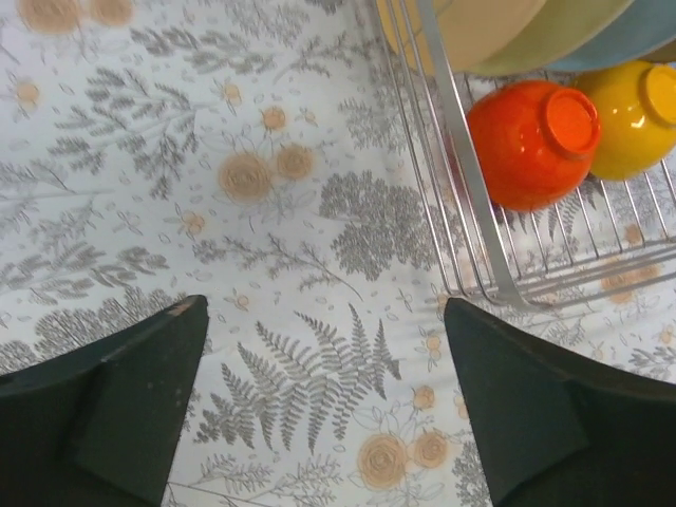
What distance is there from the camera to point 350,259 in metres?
0.328

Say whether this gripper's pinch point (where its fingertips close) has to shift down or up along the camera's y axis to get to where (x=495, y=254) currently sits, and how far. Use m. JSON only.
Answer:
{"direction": "up", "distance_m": 0.020}

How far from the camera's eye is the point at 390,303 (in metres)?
0.332

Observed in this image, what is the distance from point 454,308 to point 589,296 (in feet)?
1.032

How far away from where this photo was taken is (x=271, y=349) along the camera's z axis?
300 millimetres

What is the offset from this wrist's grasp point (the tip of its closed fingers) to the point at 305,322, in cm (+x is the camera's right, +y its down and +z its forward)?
(-1.7, 3.1, 16.1)

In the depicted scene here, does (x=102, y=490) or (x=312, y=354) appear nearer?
(x=102, y=490)

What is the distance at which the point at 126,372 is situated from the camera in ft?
0.303

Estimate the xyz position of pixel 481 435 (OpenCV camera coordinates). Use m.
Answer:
(0.043, 0.051, 0.118)

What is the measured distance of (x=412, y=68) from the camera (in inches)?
14.59

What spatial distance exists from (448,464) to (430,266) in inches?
6.18

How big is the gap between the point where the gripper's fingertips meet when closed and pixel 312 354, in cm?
16.8

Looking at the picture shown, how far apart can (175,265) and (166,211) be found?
0.040 meters

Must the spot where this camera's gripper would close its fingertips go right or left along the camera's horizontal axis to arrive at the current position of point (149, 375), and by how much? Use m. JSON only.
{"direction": "left", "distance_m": 0.044}

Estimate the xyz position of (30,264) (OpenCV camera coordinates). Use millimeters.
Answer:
(-195, 5, 266)

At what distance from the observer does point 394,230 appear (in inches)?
13.50

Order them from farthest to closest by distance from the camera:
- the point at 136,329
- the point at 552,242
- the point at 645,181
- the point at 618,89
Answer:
the point at 645,181, the point at 552,242, the point at 618,89, the point at 136,329

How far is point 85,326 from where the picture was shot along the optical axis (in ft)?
0.883

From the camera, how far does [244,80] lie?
0.328 meters

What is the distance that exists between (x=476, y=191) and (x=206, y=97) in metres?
0.213

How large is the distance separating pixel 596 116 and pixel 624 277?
186 mm

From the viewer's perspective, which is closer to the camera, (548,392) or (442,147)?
(548,392)

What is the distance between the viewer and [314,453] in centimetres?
29.7

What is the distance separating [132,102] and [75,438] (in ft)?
0.941

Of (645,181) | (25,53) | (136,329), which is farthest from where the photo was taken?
(645,181)

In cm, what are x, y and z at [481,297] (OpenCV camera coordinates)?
(13.0, 3.4, 35.4)
